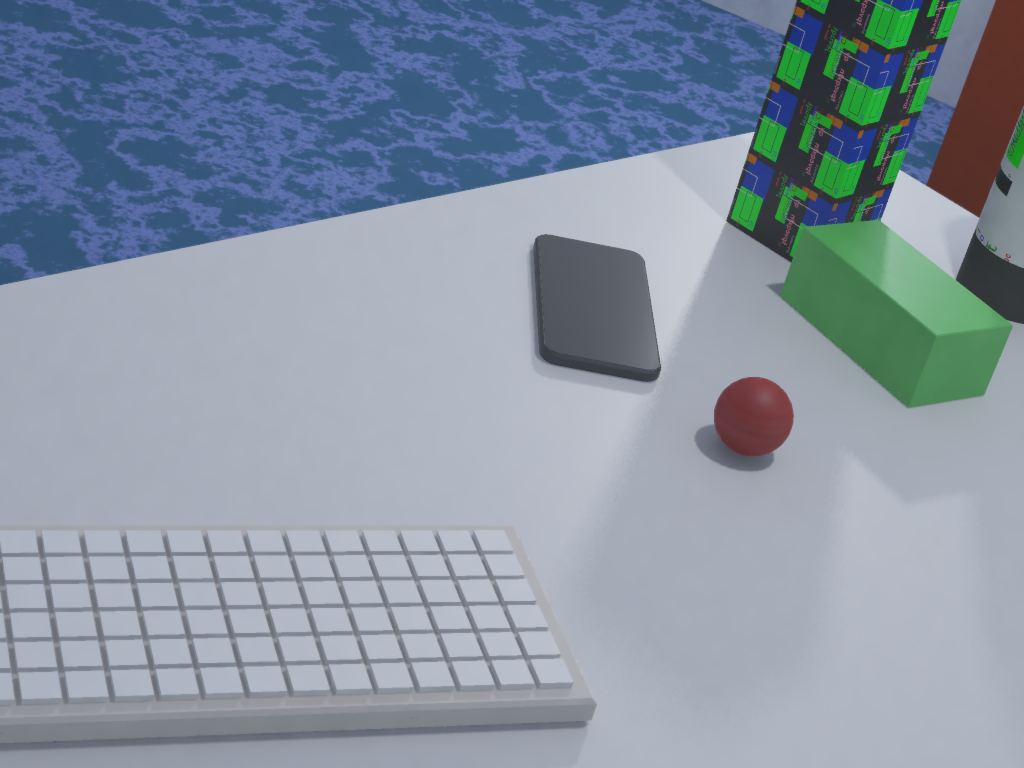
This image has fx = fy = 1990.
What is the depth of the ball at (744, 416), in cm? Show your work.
Real span ≈ 4.4 cm
Edge pixels: (714, 416), (793, 416)
Span in pixels = 793 - 714 = 79 px
Distance from the camera = focal length · real span / span in pixels = 1990 · 4.4 / 79 = 110.8 cm
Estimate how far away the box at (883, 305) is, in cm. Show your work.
Real span ≈ 15.1 cm
Edge pixels: (799, 239), (986, 387)
Span in pixels = √((986 - 799)² + (387 - 239)²) = 238 px
Distance from the camera = focal length · real span / span in pixels = 1990 · 15.1 / 238 = 126.3 cm
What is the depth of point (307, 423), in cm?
105.6
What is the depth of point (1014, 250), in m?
1.33
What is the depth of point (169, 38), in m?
3.09
